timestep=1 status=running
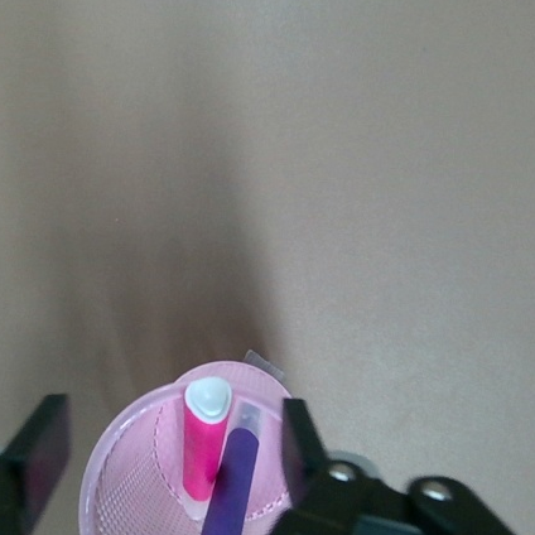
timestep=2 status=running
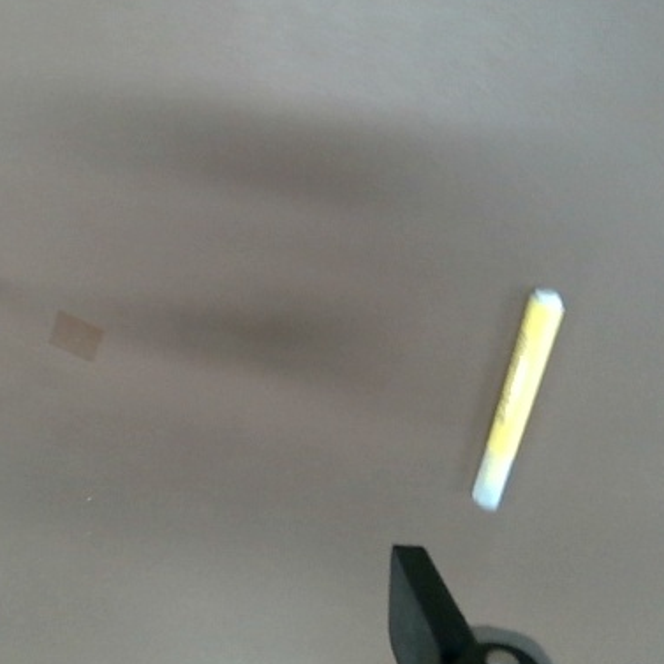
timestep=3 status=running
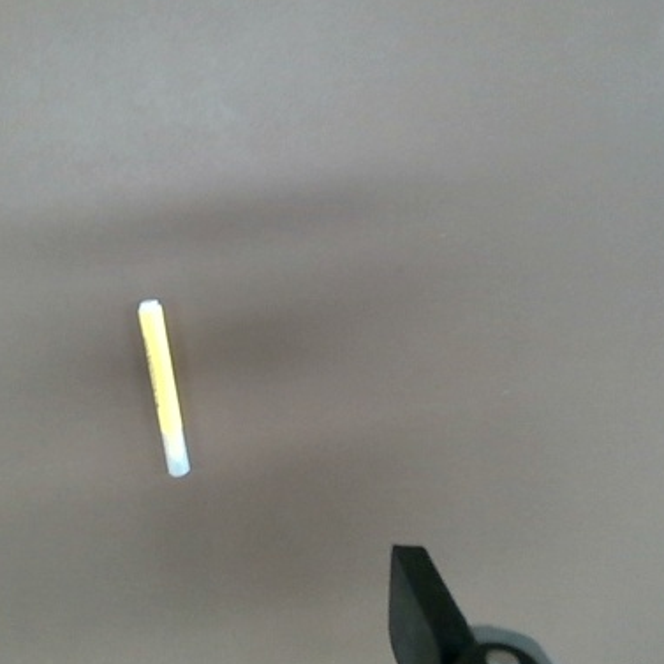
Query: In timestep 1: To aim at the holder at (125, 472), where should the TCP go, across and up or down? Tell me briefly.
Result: 0.021 m to the left and 0.030 m down, then it's aligned.
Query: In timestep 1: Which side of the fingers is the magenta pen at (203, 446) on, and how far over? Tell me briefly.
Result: I'd say 0.009 m to the right.
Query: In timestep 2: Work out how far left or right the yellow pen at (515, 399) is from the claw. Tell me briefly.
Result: 0.167 m to the right, more or less.
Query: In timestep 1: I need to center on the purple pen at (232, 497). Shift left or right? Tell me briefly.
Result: Should be right.
